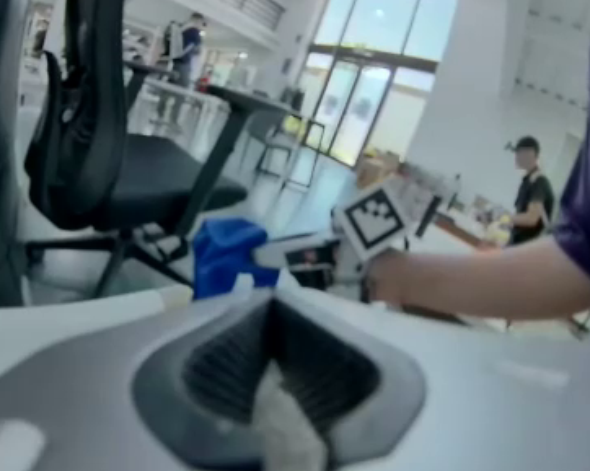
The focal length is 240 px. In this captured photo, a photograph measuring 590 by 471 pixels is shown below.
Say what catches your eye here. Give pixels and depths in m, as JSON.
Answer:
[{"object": "blue towel", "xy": [230, 255], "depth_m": 0.307}]

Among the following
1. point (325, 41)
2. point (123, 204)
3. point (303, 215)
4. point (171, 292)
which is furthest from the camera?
point (325, 41)

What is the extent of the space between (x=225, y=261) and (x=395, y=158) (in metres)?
4.145

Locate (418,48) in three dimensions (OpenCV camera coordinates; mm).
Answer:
(2427, -3309, 3475)

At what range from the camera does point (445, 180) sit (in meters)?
3.524

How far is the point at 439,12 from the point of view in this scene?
119.02 inches

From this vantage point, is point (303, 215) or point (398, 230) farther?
point (303, 215)

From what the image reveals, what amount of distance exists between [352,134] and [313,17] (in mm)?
3061

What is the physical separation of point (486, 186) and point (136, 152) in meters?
4.397

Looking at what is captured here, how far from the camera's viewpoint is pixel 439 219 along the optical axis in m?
1.653

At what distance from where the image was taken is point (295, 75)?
4.829m

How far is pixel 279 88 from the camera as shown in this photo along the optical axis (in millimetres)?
5083

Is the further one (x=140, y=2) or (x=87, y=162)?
(x=140, y=2)

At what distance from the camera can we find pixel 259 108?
1.554ft

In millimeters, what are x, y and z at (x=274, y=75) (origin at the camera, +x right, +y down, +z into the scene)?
(-438, -3847, 5077)

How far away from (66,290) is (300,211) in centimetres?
187.0

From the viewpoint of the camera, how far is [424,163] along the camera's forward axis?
374.7cm

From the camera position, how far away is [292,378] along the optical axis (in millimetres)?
103
